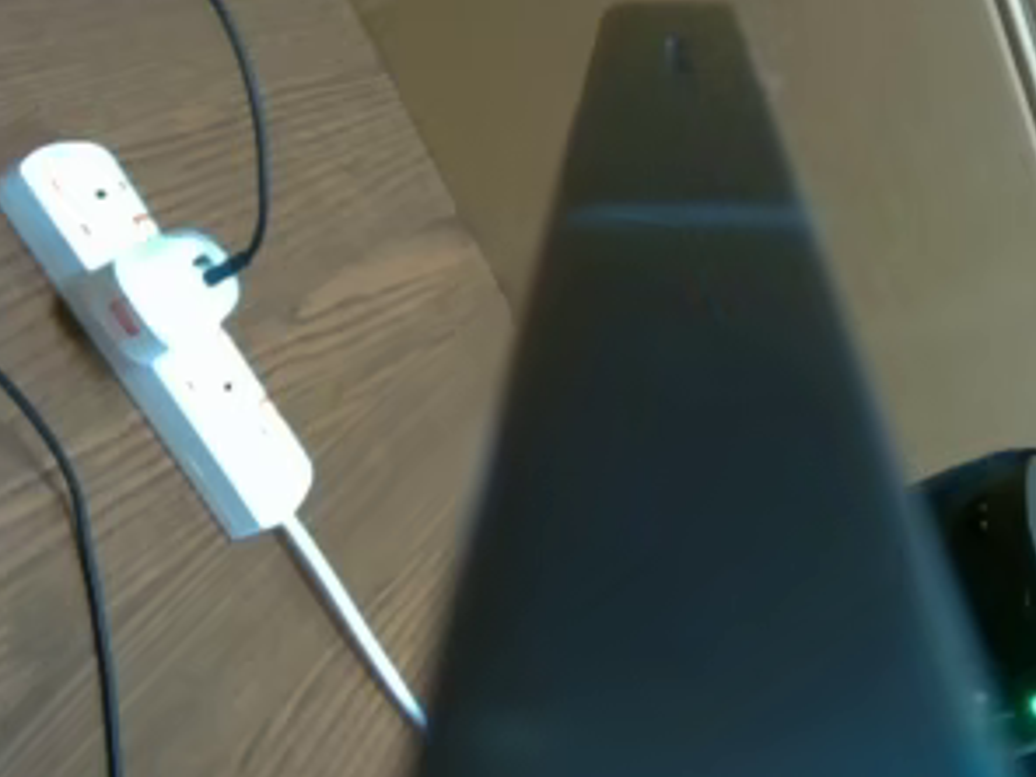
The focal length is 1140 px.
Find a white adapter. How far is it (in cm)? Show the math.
Pixel: (124, 267)
Edges: (51, 144), (302, 503)
Size in the image = √((302 - 51)² + (503 - 144)²) = 438 px
True size ≈ 20.7 cm
Distance from the camera = focal length × true size / size in the image = 1140 × 20.7 / 438 = 53.9 cm
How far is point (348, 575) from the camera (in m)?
0.66
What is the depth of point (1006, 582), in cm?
21.7
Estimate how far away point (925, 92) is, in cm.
79.4
